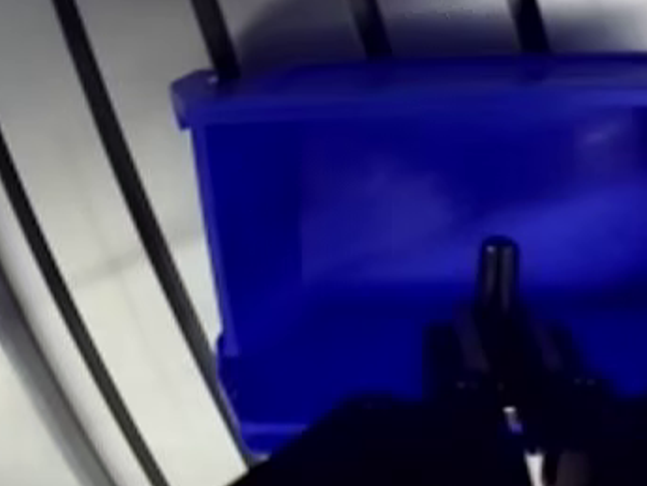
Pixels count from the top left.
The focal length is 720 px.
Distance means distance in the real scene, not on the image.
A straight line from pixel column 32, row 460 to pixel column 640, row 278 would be 27.2 cm long.
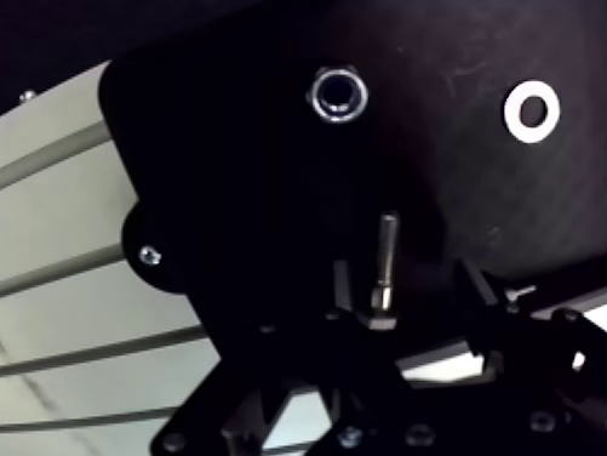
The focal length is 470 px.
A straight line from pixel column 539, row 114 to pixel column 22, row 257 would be 22.9 cm long.
